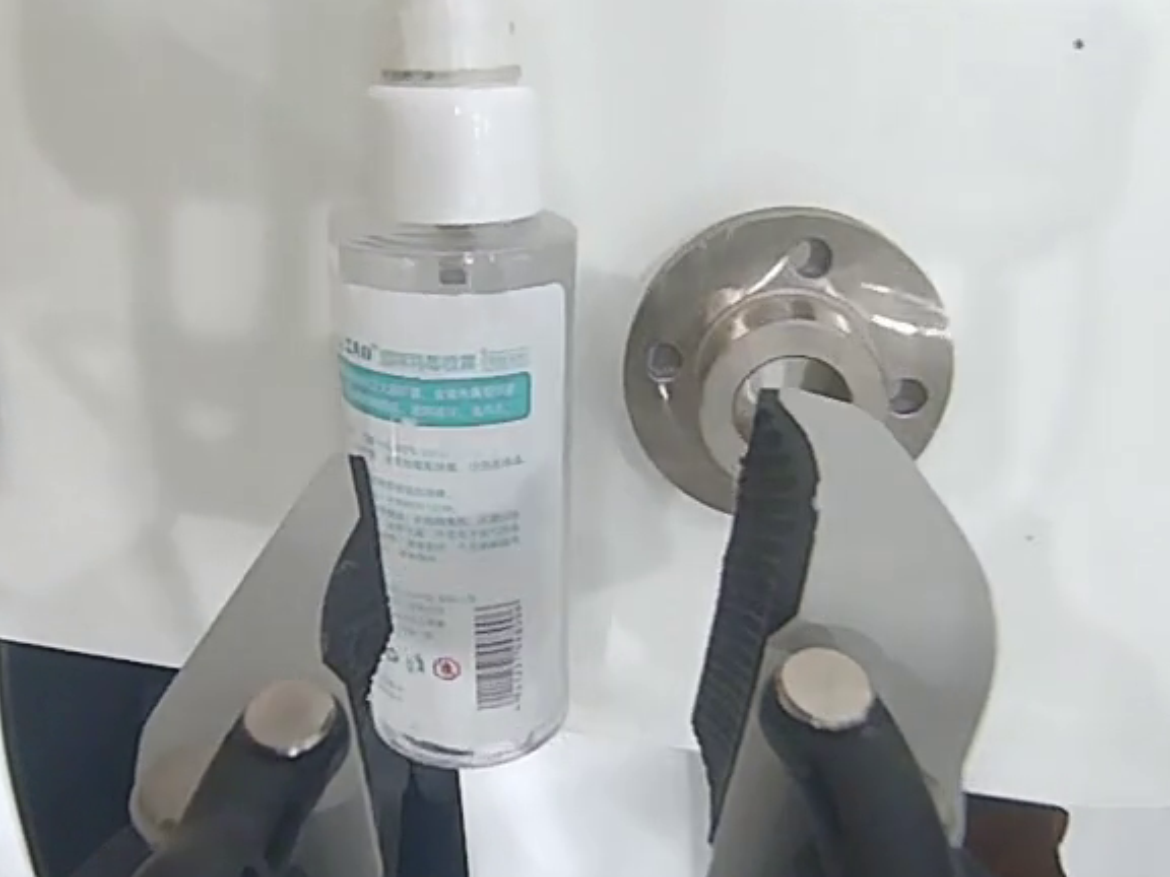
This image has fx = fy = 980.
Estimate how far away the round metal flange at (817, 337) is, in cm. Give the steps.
True size ≈ 5.6 cm
Endpoints: (622, 398), (942, 298)
Apparent size = √((942 - 622)² + (398 - 298)²) = 335 px
Distance = focal length · true size / apparent size = 980 · 5.6 / 335 = 16.4 cm
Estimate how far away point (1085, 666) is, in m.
0.188
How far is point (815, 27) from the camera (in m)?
0.149
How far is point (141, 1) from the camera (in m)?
0.165
